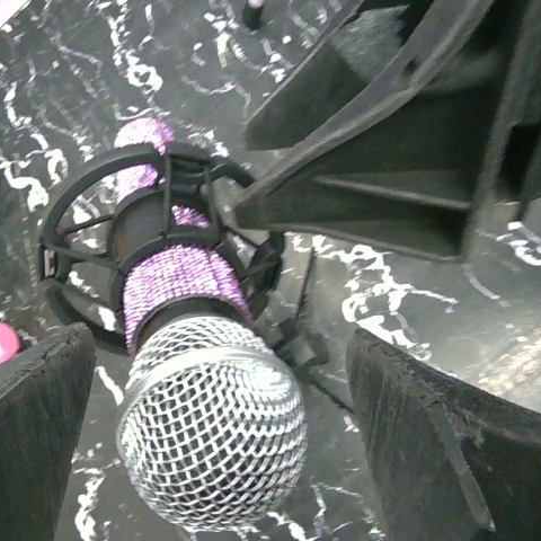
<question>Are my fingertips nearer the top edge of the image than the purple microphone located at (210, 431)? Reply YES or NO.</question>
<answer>YES.</answer>
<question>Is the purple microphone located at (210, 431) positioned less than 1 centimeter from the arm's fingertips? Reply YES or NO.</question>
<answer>NO.</answer>
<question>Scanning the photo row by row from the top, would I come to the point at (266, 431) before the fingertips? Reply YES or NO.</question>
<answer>NO.</answer>
